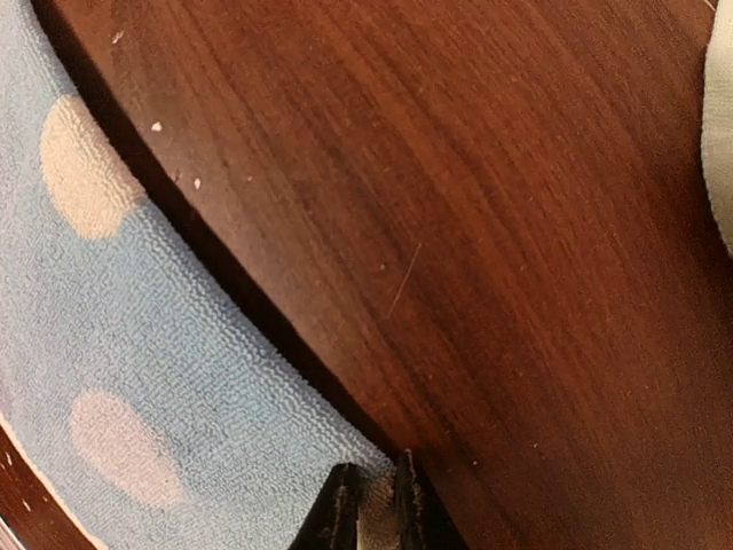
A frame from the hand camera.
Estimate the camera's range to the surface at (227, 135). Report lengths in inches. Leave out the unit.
3.4
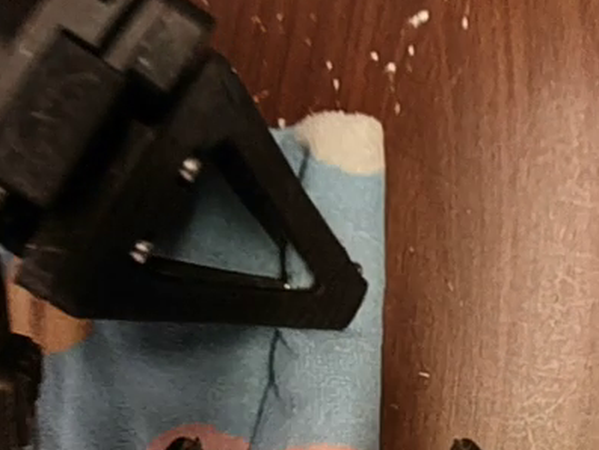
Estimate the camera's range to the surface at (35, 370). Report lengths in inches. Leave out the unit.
4.8
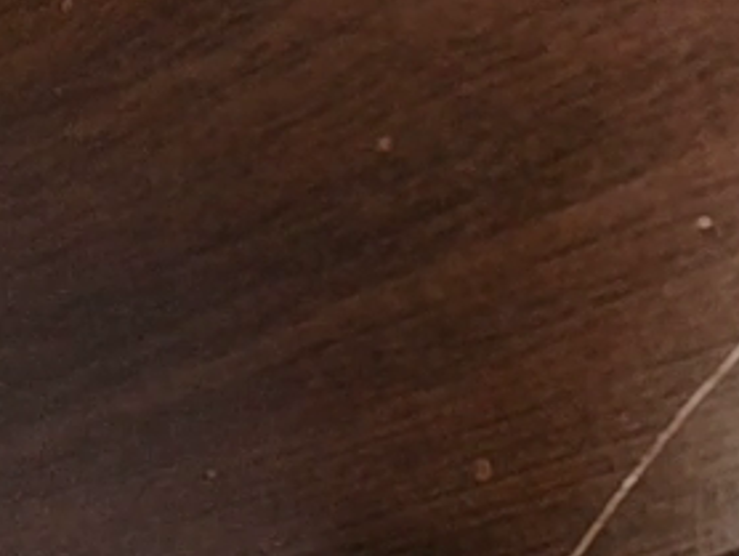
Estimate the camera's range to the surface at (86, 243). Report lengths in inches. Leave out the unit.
3.8
